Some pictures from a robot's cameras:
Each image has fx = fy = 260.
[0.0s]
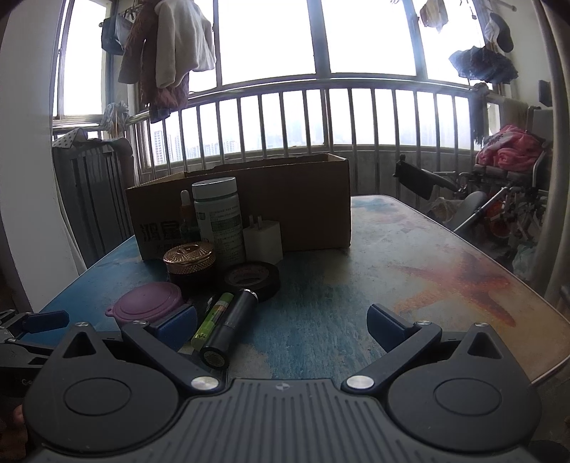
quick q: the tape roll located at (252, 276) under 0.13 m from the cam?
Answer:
no
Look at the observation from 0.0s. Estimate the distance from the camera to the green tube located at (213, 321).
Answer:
0.211 m
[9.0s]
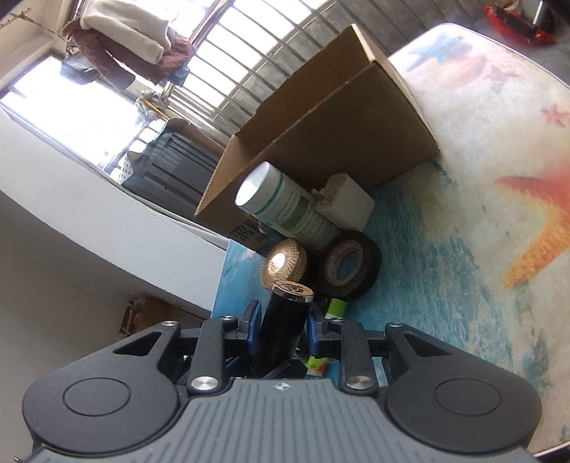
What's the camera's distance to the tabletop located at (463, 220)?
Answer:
0.164 m
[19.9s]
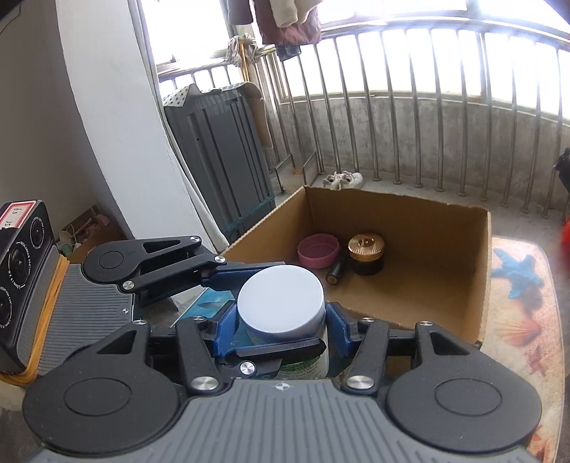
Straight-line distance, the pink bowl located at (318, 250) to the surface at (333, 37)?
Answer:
1.499 m
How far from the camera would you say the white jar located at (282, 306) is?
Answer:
0.112 m
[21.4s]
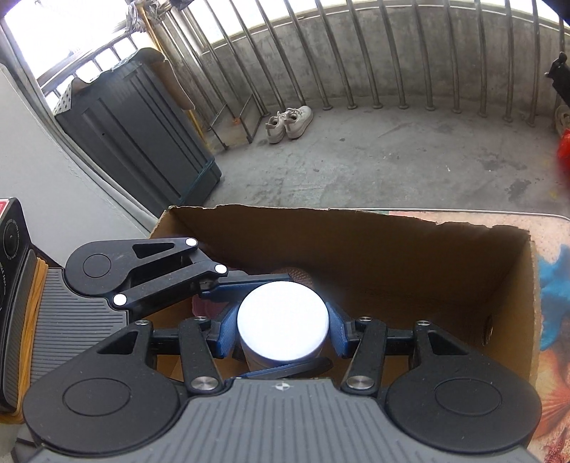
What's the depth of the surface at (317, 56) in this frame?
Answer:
1.141 m
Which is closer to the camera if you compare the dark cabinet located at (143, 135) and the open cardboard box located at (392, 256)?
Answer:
the open cardboard box
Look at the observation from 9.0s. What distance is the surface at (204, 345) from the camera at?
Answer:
0.071 m
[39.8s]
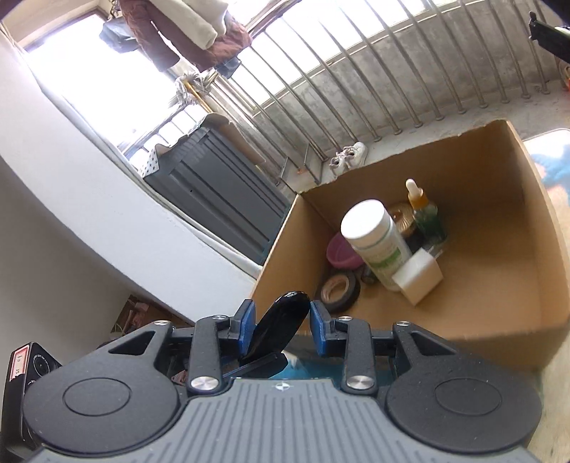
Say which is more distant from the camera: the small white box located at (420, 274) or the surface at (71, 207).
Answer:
the surface at (71, 207)
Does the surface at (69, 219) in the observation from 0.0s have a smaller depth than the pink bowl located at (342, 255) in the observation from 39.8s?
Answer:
no
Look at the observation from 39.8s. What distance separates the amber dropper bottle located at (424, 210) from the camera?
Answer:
0.262 m
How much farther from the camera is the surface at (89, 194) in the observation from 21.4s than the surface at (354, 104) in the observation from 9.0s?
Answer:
0.499 m
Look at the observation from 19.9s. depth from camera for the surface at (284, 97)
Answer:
1.795 m
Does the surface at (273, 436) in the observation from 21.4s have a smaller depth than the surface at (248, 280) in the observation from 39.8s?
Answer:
yes
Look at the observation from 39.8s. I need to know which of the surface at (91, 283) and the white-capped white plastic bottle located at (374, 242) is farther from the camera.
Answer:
the surface at (91, 283)
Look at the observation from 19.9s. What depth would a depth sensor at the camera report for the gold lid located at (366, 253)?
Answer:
0.367 m
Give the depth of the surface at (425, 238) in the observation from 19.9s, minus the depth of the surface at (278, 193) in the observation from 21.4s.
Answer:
-0.735 m
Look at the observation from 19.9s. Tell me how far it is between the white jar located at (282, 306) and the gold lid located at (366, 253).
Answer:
0.282 m
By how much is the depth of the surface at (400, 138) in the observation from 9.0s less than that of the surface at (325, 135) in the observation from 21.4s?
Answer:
0.990 m
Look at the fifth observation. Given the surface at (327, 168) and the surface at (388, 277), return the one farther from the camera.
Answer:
the surface at (327, 168)
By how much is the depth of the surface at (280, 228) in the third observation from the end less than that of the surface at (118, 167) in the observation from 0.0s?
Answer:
0.762 m
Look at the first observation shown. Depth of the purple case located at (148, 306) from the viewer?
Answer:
0.223 m
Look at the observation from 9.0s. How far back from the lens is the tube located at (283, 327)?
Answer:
0.109 m
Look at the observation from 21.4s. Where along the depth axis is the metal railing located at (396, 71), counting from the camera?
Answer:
1.013 m
